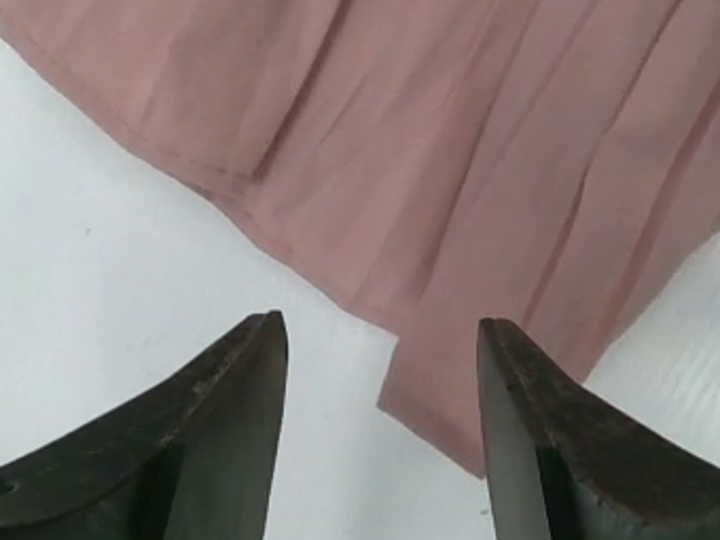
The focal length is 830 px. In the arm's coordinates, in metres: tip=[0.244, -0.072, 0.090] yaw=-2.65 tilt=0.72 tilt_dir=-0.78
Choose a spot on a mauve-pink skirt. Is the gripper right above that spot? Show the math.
Mauve-pink skirt: pixel (481, 70)
Where the gripper would land: (447, 258)
Offset right in the picture ~ 0.005 m
Offset up in the picture ~ 0.046 m
Picture right, in the arm's axes = (cos(yaw), sin(yaw)) = (cos(-2.65), sin(-2.65)) = (-0.882, -0.472)
Picture up, in the arm's axes = (-sin(yaw), cos(yaw)) = (0.472, -0.882)
Move = offset right * picture right + offset up * picture up = 0.005 * (-0.882, -0.472) + 0.046 * (0.472, -0.882) = (0.017, -0.043) m
Target = tip + move = (0.244, -0.072) + (0.017, -0.043) = (0.261, -0.115) m
Length of the move = sqrt(0.017**2 + (-0.043)**2) = 0.046 m
Lined up (within 0.02 m)? 0.046 >= 0.02, so no
